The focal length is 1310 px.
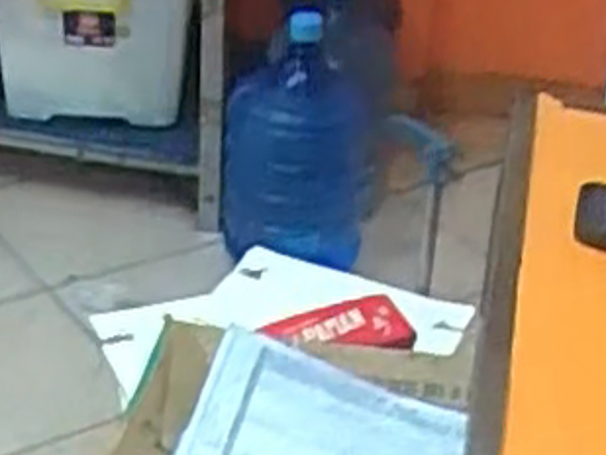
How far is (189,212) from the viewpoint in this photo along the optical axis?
8.761 feet

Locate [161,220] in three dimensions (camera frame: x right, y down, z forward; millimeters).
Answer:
(-281, -13, 2633)

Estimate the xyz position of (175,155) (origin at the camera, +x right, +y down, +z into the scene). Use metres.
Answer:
(-0.246, -0.138, 2.558)

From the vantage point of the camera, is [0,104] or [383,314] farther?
[0,104]

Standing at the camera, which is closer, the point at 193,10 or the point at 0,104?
the point at 193,10

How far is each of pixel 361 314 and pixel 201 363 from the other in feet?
0.750

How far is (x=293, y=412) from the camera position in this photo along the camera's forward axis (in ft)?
3.289

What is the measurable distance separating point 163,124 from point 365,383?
153.7 centimetres

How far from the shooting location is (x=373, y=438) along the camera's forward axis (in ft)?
3.293

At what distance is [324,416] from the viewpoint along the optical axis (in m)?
1.005

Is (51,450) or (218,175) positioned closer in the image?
(51,450)

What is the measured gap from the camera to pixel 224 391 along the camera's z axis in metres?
1.007

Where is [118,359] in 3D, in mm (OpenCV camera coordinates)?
(-209, 151, 1494)

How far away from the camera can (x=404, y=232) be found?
7.996 feet

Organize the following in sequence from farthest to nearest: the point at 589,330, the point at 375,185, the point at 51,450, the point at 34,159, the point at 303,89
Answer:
the point at 34,159 → the point at 375,185 → the point at 303,89 → the point at 51,450 → the point at 589,330

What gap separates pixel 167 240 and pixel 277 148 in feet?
1.077

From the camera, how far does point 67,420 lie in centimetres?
210.2

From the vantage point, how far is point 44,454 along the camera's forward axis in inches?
76.40

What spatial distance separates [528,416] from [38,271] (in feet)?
4.958

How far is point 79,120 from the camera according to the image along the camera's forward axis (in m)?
2.680

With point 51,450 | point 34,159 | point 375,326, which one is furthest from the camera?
point 34,159

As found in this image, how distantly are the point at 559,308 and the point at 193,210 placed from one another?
170.1 cm

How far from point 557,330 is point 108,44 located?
1565mm
